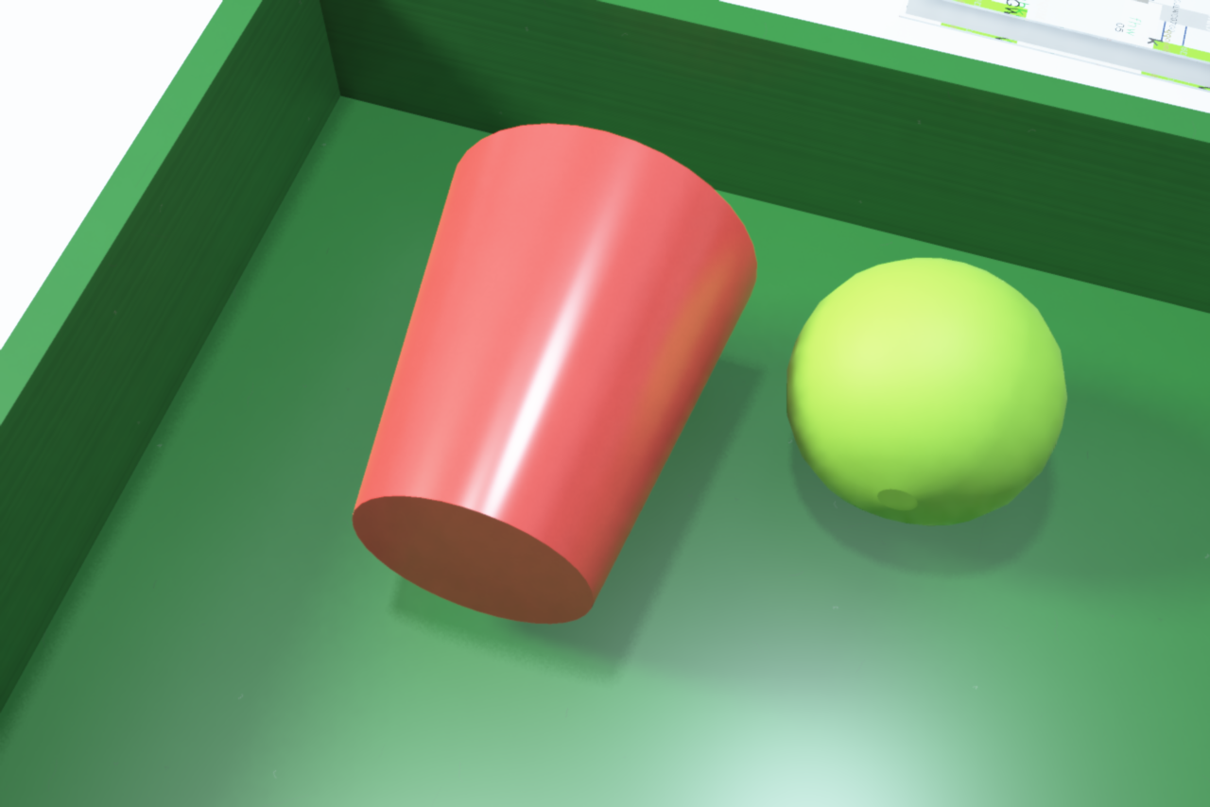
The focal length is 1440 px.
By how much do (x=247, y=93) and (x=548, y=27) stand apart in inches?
3.66

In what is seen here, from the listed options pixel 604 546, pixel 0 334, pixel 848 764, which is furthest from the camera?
pixel 0 334

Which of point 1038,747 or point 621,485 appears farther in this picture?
point 1038,747

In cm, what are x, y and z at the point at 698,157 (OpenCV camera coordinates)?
(3.0, -8.0, 46.9)

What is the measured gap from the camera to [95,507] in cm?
40.9

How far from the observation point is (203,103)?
406mm

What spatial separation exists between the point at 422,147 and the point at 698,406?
0.447 ft

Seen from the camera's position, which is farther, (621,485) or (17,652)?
(17,652)

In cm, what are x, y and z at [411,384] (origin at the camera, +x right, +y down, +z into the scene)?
(-4.8, -0.5, 35.8)

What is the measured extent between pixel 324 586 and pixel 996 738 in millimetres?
189

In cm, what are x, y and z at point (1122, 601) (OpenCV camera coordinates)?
(14.6, 5.6, 40.5)

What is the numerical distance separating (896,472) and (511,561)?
10.2 centimetres

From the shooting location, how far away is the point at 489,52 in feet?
1.50

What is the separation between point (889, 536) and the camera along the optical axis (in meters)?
0.41

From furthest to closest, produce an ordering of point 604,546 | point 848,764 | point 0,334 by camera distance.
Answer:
1. point 0,334
2. point 848,764
3. point 604,546

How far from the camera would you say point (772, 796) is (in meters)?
0.38

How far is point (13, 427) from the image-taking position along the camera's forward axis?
356 mm

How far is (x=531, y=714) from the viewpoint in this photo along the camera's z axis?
388mm

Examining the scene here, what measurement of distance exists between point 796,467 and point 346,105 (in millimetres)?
204

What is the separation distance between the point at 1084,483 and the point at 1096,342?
0.05m

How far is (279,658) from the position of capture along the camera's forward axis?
0.40 m

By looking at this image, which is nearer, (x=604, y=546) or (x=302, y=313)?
(x=604, y=546)

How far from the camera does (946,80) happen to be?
409 millimetres
